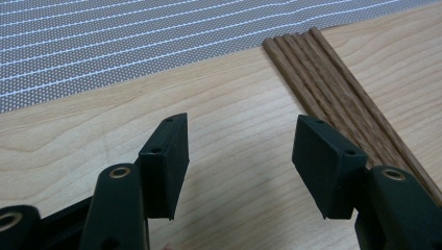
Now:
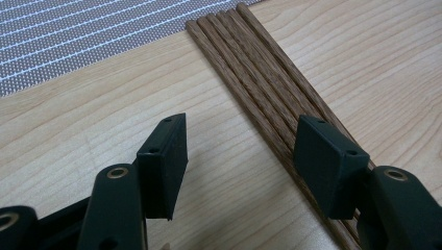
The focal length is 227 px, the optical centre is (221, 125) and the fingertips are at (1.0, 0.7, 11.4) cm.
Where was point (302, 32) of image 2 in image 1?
[369, 61]
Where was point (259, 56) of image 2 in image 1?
[333, 80]
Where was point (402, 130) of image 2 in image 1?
out of view
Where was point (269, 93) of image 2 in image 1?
[343, 116]
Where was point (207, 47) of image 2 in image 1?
[286, 66]
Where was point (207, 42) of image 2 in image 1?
[286, 61]
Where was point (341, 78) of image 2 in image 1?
[407, 109]
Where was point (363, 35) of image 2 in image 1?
[426, 71]
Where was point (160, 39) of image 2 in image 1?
[238, 51]
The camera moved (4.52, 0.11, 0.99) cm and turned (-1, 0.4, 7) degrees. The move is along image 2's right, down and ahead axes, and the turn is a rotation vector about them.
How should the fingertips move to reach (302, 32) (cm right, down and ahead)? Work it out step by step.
Same point in image 1: (369, 61)
Lens distortion: small
With the camera's turn undone = (369, 61) rotated by (1, -0.4, -7) degrees = (358, 39)
Disparity in x = 358 - 302 = 56 px
Pixels from centre = 358 - 221 = 137 px
Depth = (focal length · move right - pixels from centre · move ahead) / disparity = (227 · 4.52 - 137 · 0.99) / 56 = (1026.04 - 135.63) / 56 = 890.41 / 56 = 15.9 cm
Right of the camera = (x - centre x) · depth / focal length = (302 - 221) · 15.9 / 227 = 5.7 cm
Down from the camera = (y - centre y) · depth / focal length = (32 - 125) · 15.9 / 227 = -6.5 cm
From the fingertips = (right, down, depth) - fingertips = (5.7, -6.5, 15.9) - (1.0, 0.7, 11.4) = (4.7, -7.2, 4.5) cm
Would closing now pinch that exact spot? no
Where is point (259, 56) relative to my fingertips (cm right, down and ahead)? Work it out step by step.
Same point in image 1: (333, 80)
Lens distortion: small
With the camera's turn undone = (333, 80) rotated by (1, -0.4, -7) degrees = (325, 63)
Disparity in x = 325 - 259 = 66 px
Pixels from centre = 325 - 221 = 104 px
Depth = (focal length · move right - pixels from centre · move ahead) / disparity = (227 · 4.52 - 104 · 0.99) / 66 = (1026.04 - 102.96) / 66 = 923.08 / 66 = 14.0 cm
Right of the camera = (x - centre x) · depth / focal length = (259 - 221) · 14.0 / 227 = 2.3 cm
Down from the camera = (y - centre y) · depth / focal length = (56 - 125) · 14.0 / 227 = -4.3 cm
From the fingertips = (right, down, depth) - fingertips = (2.3, -4.3, 14.0) - (1.0, 0.7, 11.4) = (1.3, -5.0, 2.6) cm
Would closing now pinch that exact spot? no
